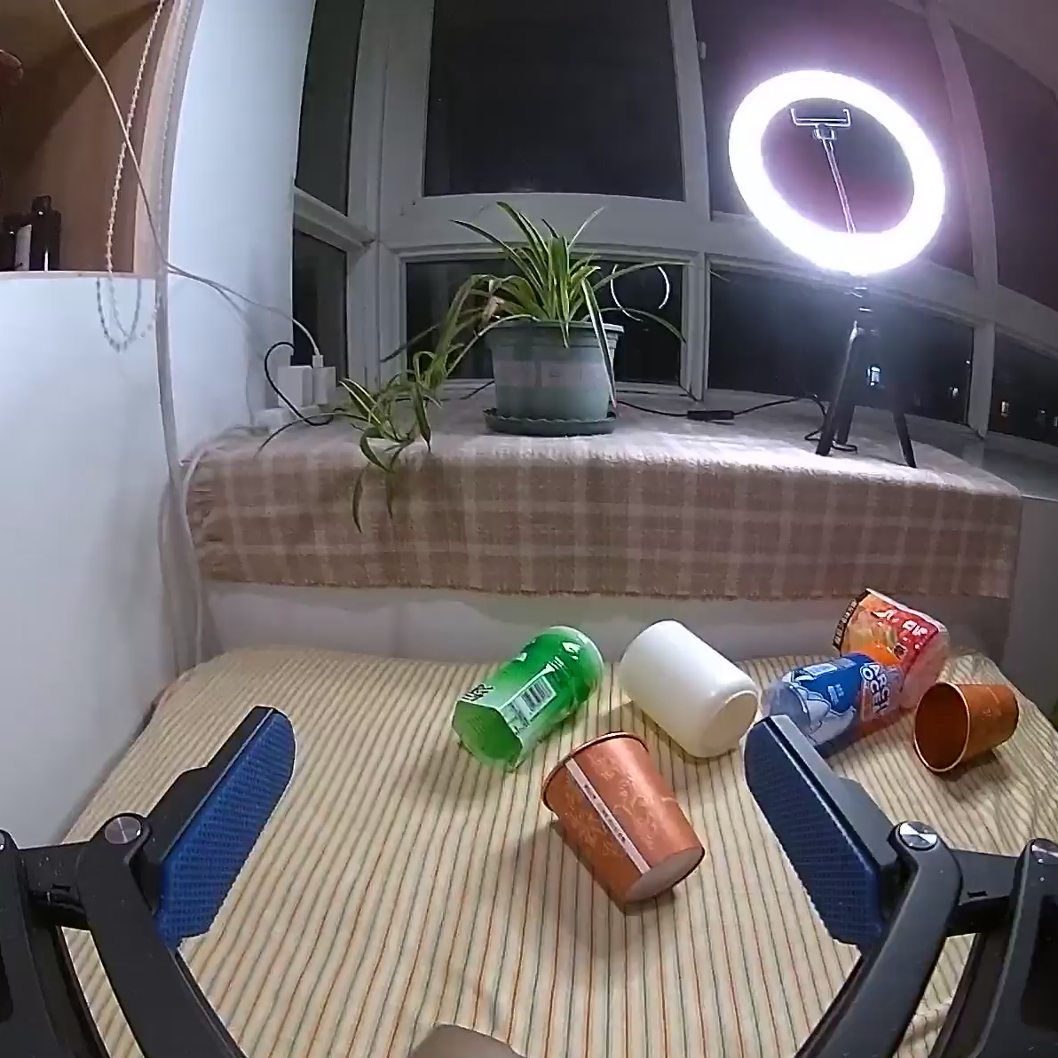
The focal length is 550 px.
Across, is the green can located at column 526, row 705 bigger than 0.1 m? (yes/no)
no
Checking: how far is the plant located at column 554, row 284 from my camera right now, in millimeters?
495 mm
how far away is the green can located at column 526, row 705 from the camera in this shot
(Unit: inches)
14.3 in
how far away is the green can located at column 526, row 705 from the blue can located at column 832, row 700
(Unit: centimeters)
22.4 cm
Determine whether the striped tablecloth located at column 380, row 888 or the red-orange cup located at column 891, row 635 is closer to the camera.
the striped tablecloth
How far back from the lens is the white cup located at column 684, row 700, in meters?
0.362 m
